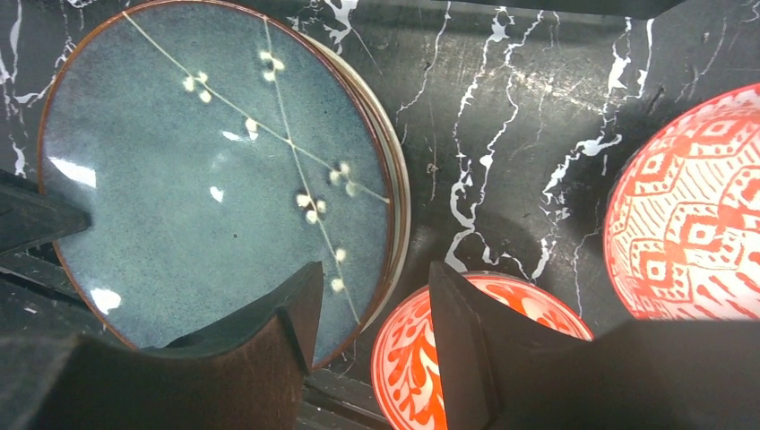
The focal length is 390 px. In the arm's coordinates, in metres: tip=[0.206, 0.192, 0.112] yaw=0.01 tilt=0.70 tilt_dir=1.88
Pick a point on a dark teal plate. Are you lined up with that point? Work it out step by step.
Dark teal plate: at (210, 143)
Where the gripper would land, going straight down: (384, 237)
Offset right in the image ≈ -0.104 m
Offset up in the image ≈ 0.045 m
Image right, in the arm's axes = (cos(yaw), sin(yaw)) = (cos(0.01), sin(0.01)) = (1.000, 0.010)
Image up, in the arm's axes = (-sin(yaw), cos(yaw)) = (-0.010, 1.000)
Move = offset right × image right + offset up × image up = -0.104 × (1.000, 0.010) + 0.045 × (-0.010, 1.000) = (-0.104, 0.044) m
New position = tip + move = (0.206, 0.192) + (-0.104, 0.044) = (0.102, 0.236) m
Length of the move = √((-0.104)² + 0.044²) = 0.113 m
Lined up (within 0.02 m)? 0.113 ≥ 0.02, so no
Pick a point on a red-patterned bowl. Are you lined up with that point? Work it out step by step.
Red-patterned bowl: at (682, 224)
Where the gripper would land, going straight down: (384, 237)
Offset right in the image ≈ 0.150 m
Offset up in the image ≈ 0.001 m
Image right, in the arm's axes = (cos(yaw), sin(yaw)) = (cos(0.01), sin(0.01)) = (1.000, 0.010)
Image up, in the arm's axes = (-sin(yaw), cos(yaw)) = (-0.010, 1.000)
Move = offset right × image right + offset up × image up = 0.150 × (1.000, 0.010) + 0.001 × (-0.010, 1.000) = (0.150, 0.003) m
New position = tip + move = (0.206, 0.192) + (0.150, 0.003) = (0.356, 0.195) m
Length of the move = √(0.150² + 0.003²) = 0.150 m
Lined up (within 0.02 m)? 0.150 ≥ 0.02, so no
